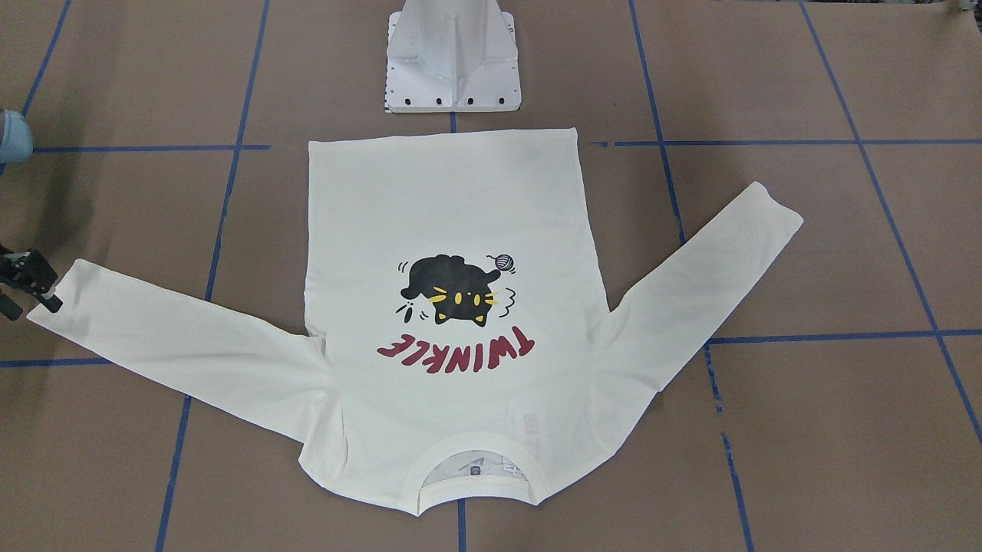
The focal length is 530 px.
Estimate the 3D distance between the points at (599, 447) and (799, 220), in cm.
56.6
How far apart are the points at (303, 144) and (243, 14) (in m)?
0.383
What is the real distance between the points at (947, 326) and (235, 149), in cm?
127.7
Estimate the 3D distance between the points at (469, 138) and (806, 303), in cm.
66.3
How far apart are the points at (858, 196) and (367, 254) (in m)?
0.911
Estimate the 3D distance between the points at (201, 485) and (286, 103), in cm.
68.7
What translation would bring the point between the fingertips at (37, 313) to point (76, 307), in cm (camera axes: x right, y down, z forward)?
3.4, -0.6, 3.1
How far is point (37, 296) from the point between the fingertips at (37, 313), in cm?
5.5
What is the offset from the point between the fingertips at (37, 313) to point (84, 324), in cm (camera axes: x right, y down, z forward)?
5.5, 1.9, 1.9
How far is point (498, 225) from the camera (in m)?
0.924
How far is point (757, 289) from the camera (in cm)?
89.9
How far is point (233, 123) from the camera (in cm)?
100.0
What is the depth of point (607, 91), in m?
1.071
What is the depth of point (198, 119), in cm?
100.0
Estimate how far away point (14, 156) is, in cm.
77.8
